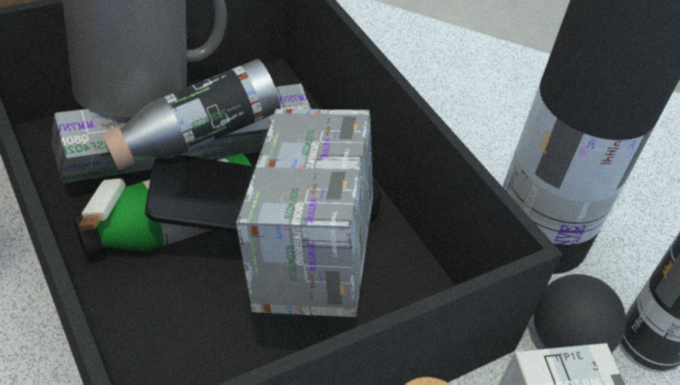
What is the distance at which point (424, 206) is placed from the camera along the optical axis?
0.642 metres

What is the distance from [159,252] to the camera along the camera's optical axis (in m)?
0.629

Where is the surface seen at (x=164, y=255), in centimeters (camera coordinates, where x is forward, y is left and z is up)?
(62.7, 14.1, -5.1)

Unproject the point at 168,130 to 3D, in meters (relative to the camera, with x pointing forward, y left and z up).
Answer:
(0.573, 0.126, 0.046)

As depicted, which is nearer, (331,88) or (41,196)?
(41,196)

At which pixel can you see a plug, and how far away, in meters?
(102, 203), 0.581 meters

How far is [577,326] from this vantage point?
1.823 ft

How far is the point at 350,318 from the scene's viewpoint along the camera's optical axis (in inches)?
23.74

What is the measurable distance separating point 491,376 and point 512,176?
0.522ft

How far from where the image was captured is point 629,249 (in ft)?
2.250

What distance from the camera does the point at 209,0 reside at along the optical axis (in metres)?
0.721

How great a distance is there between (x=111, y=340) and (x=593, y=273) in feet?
1.298

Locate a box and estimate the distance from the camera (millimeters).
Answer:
[309, 213], 465 millimeters

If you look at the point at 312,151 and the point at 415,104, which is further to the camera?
the point at 415,104

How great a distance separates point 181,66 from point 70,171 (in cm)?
12.0

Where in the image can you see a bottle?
(196,115)

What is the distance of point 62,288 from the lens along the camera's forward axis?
0.458 meters

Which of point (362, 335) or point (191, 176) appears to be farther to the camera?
point (191, 176)

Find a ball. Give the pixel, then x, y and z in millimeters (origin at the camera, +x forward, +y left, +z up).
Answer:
[580, 314], at (556, -171, -87)

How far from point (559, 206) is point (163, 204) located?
29.9cm

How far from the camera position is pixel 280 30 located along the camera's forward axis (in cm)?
78.8
